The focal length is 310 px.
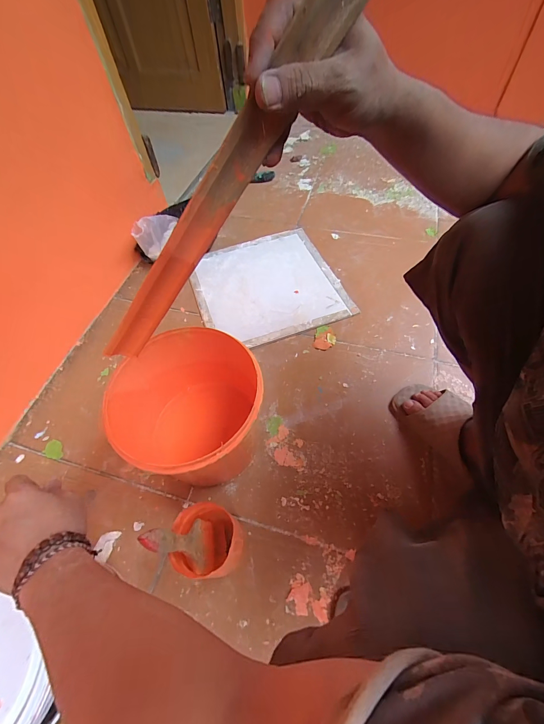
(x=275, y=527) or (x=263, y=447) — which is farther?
(x=263, y=447)

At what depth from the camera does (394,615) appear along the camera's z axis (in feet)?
0.548

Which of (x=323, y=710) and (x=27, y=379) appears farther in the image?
(x=27, y=379)

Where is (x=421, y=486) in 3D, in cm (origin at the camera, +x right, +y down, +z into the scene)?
(25.8, 21.5, 54.2)

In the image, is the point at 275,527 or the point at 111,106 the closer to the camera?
the point at 275,527

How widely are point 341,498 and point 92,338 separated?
65.1cm

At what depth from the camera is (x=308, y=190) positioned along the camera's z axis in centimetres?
109.0

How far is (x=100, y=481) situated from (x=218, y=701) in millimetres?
536

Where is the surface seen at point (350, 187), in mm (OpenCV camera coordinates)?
(273, -604, 1086)

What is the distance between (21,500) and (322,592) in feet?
1.350

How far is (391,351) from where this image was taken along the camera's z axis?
0.692 metres

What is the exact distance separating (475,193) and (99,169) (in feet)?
2.938

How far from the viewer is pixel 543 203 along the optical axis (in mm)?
284

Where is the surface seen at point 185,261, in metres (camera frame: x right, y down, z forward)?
(-0.080, -0.093, 0.289)

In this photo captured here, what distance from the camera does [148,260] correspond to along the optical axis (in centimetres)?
85.2

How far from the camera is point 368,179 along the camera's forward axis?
1132 millimetres

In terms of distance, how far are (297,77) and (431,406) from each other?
530 mm

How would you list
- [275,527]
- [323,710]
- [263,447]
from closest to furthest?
1. [323,710]
2. [275,527]
3. [263,447]

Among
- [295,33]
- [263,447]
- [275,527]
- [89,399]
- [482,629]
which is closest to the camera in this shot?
[482,629]

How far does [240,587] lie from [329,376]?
0.401 meters

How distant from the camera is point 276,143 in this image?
233 mm

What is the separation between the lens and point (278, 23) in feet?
0.617

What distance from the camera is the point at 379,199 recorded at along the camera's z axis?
1057 millimetres
